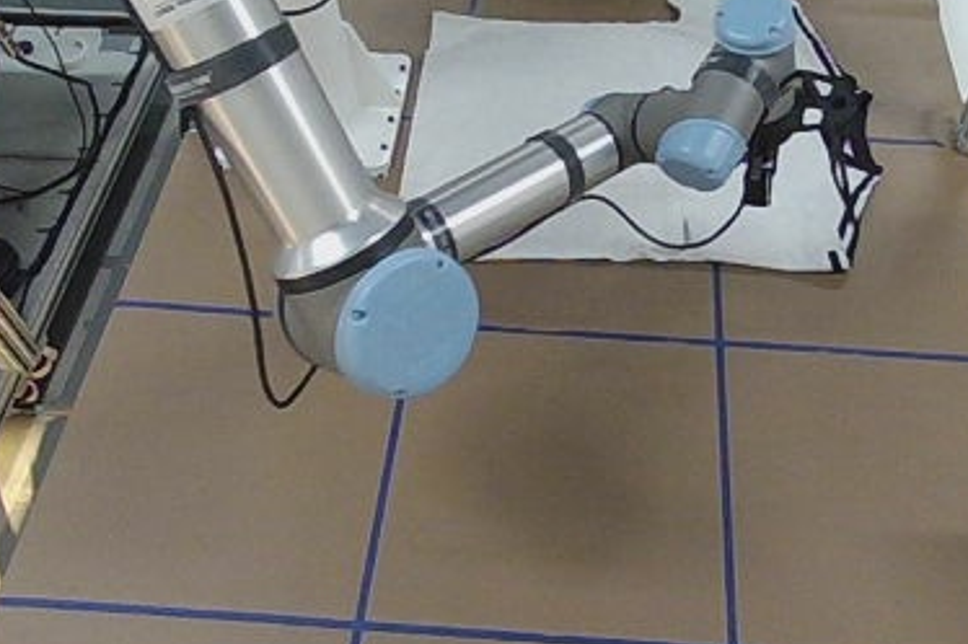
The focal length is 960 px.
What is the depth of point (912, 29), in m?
1.619
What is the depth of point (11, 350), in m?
2.052
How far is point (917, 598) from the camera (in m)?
1.038
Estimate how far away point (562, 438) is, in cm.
115.3
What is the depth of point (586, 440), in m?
1.151
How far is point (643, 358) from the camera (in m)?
1.221
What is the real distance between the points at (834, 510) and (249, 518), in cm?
67.1
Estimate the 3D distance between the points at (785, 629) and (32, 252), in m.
2.001
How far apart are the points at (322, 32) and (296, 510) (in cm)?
66.6
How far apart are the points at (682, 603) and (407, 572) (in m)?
0.302
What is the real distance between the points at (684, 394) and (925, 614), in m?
0.367
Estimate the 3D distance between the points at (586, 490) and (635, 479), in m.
0.059
